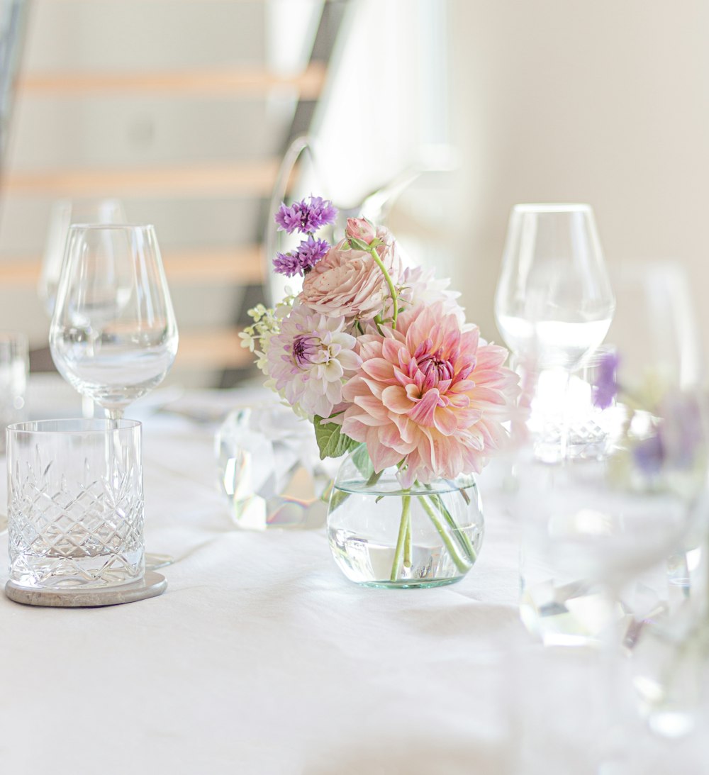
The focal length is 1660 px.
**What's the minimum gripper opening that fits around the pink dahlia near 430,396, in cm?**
10.7

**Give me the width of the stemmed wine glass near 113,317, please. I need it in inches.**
3.2

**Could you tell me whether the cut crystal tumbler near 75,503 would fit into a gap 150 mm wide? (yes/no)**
Yes

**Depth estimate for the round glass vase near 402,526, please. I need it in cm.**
98.1

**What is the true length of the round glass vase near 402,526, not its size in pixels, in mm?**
94

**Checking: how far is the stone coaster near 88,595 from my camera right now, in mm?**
953

